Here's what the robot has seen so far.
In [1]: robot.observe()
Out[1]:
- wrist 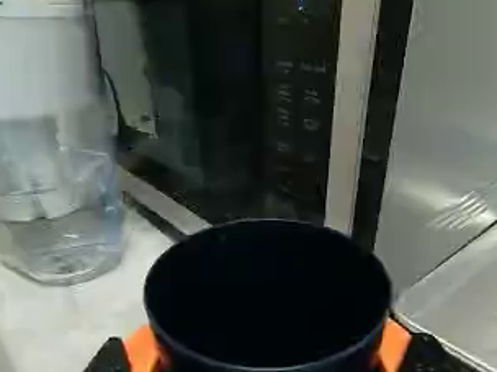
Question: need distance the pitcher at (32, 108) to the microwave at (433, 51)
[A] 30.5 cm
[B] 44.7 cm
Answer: [A] 30.5 cm

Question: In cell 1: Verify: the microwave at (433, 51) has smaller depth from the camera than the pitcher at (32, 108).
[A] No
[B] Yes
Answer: [B] Yes

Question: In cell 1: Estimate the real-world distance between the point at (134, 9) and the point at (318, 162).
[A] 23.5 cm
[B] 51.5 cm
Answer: [A] 23.5 cm

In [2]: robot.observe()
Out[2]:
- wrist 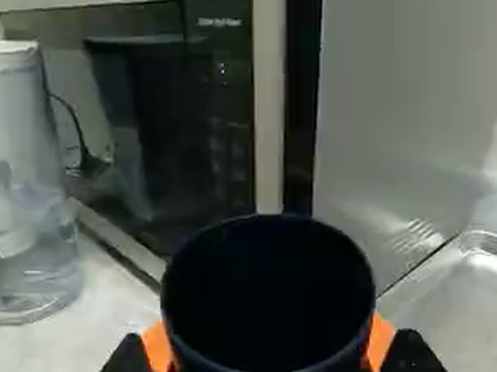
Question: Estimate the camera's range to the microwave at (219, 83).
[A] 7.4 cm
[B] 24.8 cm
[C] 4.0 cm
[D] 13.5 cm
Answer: [B] 24.8 cm

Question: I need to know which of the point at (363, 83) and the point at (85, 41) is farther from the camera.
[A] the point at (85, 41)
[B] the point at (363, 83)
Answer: [A] the point at (85, 41)

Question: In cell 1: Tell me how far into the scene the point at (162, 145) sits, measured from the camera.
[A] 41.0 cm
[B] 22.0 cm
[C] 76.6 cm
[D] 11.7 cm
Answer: [A] 41.0 cm

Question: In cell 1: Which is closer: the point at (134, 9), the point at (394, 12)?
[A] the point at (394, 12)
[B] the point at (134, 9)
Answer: [A] the point at (394, 12)

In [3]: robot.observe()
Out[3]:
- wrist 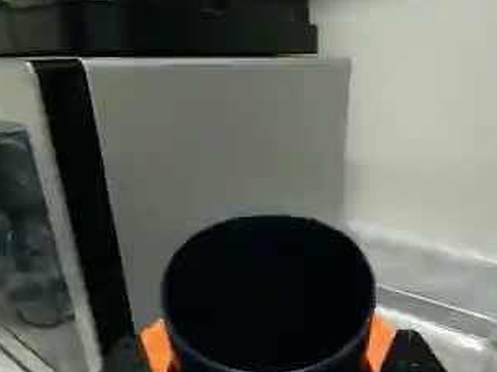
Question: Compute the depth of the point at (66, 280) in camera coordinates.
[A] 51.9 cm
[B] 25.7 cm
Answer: [B] 25.7 cm

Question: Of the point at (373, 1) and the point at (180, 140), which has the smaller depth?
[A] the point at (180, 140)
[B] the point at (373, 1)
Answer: [A] the point at (180, 140)

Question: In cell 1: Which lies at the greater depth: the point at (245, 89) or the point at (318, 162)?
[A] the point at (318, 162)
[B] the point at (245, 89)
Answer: [B] the point at (245, 89)

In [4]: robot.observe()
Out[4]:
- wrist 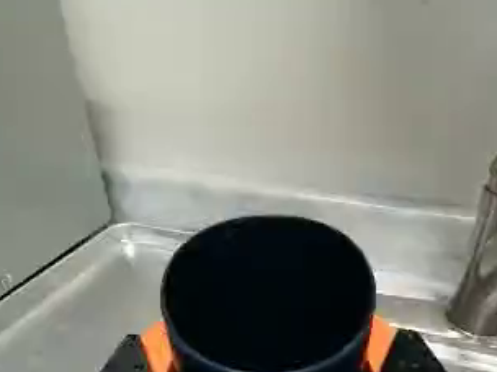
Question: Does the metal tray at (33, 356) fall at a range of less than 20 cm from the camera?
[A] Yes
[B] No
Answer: [B] No

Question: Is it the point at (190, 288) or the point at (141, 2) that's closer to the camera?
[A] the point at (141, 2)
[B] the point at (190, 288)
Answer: [B] the point at (190, 288)

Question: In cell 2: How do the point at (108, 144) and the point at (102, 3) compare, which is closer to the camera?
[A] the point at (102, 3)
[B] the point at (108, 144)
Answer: [A] the point at (102, 3)

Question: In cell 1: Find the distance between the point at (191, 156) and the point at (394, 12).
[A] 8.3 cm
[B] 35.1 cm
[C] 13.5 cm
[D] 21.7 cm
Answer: [D] 21.7 cm

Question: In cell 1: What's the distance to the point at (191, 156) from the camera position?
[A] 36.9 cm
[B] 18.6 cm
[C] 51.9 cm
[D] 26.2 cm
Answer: [A] 36.9 cm

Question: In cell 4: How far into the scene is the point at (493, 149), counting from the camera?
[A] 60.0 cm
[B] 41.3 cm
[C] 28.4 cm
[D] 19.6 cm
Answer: [B] 41.3 cm

